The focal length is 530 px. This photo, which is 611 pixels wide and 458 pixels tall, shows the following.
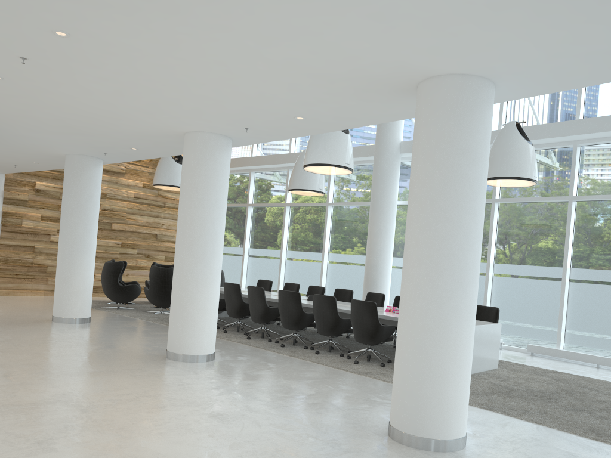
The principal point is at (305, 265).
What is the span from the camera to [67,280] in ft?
31.7

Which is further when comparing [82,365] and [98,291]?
[98,291]

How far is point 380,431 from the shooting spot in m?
4.75

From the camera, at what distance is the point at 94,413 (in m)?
4.59

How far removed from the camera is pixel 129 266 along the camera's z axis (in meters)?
15.9

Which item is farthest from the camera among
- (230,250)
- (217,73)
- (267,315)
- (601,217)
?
(230,250)

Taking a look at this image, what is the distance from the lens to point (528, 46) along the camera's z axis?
372 cm

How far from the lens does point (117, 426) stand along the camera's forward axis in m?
4.30

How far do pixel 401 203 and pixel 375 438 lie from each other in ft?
30.4

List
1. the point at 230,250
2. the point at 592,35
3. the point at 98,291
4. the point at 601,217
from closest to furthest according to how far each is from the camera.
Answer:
the point at 592,35 < the point at 601,217 < the point at 98,291 < the point at 230,250

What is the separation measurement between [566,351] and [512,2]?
333 inches

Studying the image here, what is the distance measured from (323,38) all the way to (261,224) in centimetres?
1276

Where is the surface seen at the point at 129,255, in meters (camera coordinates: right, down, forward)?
(-5.31, -0.30, 15.93)

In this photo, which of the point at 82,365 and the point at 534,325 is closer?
the point at 82,365

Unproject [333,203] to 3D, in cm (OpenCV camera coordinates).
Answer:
(78, -172, 1457)

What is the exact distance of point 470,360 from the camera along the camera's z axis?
4.47m

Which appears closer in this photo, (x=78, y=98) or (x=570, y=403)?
(x=78, y=98)

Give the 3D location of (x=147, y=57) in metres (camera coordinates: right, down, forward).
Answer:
(-1.35, -1.79, 4.54)

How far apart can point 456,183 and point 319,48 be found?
5.02ft

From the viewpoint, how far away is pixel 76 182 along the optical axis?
380 inches

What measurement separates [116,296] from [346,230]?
242 inches

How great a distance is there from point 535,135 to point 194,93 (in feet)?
25.2

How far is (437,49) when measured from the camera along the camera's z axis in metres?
3.90
